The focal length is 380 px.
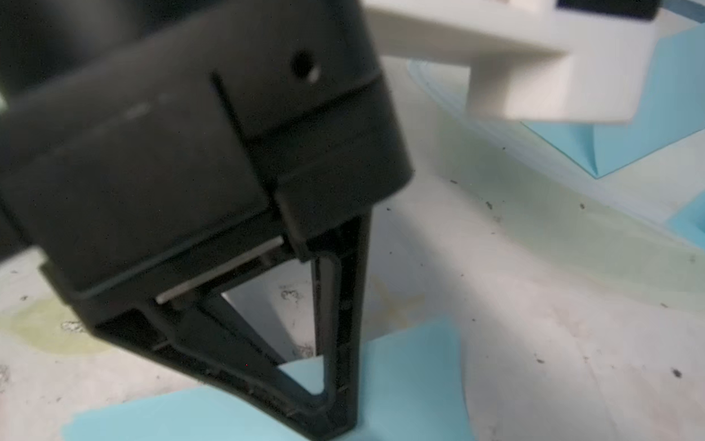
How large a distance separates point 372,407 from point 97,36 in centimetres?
11.9

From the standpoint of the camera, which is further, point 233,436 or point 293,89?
point 233,436

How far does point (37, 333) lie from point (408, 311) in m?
0.143

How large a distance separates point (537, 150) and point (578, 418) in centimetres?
14.5

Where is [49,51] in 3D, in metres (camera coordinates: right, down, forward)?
(-0.050, -0.026, 0.058)

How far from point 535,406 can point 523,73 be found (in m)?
0.106

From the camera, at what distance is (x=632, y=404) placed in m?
0.146

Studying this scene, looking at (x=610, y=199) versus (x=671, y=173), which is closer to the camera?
(x=610, y=199)

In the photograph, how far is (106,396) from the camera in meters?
0.117

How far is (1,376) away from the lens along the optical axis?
0.377 ft

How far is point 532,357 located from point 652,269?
0.269ft

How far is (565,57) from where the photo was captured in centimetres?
8.7

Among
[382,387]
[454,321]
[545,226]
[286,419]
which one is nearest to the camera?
[286,419]

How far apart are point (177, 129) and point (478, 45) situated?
0.066m

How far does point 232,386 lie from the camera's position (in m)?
0.091

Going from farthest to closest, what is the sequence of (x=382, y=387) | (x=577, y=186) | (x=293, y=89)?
(x=577, y=186)
(x=382, y=387)
(x=293, y=89)

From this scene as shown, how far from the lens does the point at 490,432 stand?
130mm

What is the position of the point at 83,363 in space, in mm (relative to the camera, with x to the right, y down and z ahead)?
(-97, 48, 122)

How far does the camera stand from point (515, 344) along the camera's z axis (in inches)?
6.05

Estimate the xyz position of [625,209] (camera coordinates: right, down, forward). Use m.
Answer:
(0.137, -0.004, 0.215)

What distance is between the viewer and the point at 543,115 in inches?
3.63

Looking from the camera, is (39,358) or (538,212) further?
(538,212)

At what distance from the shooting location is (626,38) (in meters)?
0.091
